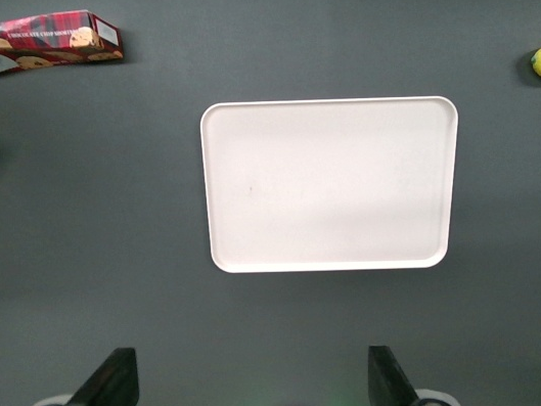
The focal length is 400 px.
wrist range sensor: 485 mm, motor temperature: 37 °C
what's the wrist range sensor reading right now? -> 485 mm
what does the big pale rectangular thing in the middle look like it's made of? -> it looks like it's made of smooth plastic.
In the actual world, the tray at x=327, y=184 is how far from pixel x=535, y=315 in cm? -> approx. 39.9cm
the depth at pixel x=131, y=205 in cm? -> approx. 59.4cm
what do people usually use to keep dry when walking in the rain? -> an umbrella or raincoat
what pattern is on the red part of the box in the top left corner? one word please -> plaid
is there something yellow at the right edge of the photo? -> yes, there is
